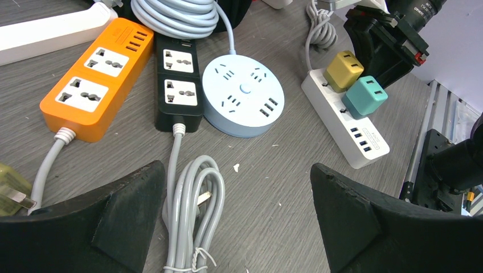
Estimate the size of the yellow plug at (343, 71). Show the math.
Real span ≈ 4.3 cm
Opposite edges: (332, 60), (354, 82)
Span in pixels = √((354 − 332)² + (82 − 60)²) = 31 px
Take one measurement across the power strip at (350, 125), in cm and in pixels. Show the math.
Real span ≈ 15.9 cm
Opposite edges: (315, 70), (373, 161)
Span in pixels = √((373 − 315)² + (161 − 70)²) = 108 px
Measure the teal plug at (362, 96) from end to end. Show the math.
Real span ≈ 4.4 cm
Opposite edges: (353, 84), (374, 110)
Span in pixels = √((374 − 353)² + (110 − 84)²) = 33 px
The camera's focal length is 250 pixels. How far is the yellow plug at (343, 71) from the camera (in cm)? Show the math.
Depth = focal length × real span / span in pixels = 250 × 4.3 / 31 = 34.7 cm
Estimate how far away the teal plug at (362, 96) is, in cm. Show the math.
Depth = focal length × real span / span in pixels = 250 × 4.4 / 33 = 33.3 cm
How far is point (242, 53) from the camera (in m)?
0.390
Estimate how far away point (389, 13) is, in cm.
28.6
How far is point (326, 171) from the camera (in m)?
0.123
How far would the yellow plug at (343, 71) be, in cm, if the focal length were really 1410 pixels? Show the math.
Depth = focal length × real span / span in pixels = 1410 × 4.3 / 31 = 195.6 cm
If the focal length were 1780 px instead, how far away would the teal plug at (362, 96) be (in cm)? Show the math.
Depth = focal length × real span / span in pixels = 1780 × 4.4 / 33 = 237.3 cm
